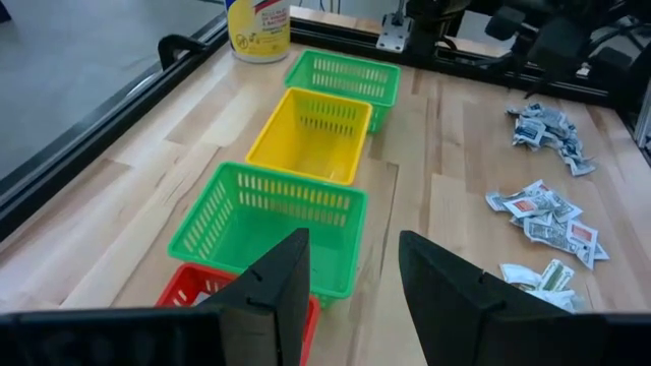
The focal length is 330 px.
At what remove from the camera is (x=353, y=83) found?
0.527 meters

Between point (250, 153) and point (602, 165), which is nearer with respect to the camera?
point (250, 153)

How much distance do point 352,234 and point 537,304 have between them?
249 mm

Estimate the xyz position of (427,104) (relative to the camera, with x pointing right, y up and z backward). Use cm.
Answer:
(16.4, 13.5, -54.3)

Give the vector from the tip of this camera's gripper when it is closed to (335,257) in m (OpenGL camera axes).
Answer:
(-0.003, -0.053, -0.223)

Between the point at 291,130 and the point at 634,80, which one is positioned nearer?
the point at 291,130

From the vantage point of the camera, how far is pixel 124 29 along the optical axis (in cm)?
248.3

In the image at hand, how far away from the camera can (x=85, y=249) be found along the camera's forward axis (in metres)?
0.317

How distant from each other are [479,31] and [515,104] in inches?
11.27

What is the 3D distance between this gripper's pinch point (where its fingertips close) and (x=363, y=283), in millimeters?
225

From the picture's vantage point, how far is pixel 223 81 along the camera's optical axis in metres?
0.534

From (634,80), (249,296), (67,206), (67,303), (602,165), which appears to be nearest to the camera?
(249,296)

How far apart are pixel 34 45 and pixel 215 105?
2664 millimetres

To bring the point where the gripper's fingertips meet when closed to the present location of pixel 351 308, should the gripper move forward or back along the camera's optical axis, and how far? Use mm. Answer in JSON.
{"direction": "forward", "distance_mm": 193}

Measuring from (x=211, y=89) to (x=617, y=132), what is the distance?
66.3 centimetres

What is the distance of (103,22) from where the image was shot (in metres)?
2.525

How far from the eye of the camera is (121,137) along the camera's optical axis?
426 mm

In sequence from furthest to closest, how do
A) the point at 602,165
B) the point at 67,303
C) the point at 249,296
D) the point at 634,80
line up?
the point at 634,80 > the point at 602,165 > the point at 67,303 > the point at 249,296

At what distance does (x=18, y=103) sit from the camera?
181.2 cm

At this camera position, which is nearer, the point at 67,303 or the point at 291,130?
the point at 67,303

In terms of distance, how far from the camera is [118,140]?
0.421 meters

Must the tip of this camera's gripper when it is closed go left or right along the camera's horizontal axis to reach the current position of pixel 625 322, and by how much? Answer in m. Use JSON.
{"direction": "right", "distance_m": 0.022}

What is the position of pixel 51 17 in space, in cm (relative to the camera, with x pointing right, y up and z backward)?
(-212.4, 128.9, -250.1)

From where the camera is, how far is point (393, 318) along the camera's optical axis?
0.299 m

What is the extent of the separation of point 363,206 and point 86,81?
2.371 metres

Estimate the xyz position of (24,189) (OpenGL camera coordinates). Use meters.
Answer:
(-0.314, -0.004, -0.338)

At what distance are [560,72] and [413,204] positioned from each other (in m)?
0.275
